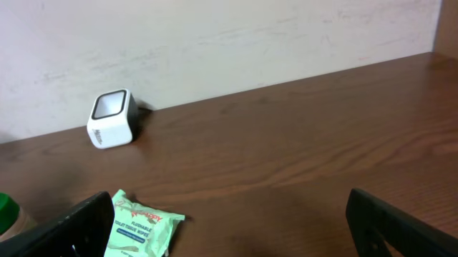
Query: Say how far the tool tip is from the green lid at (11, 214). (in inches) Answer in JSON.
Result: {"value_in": 12.6}
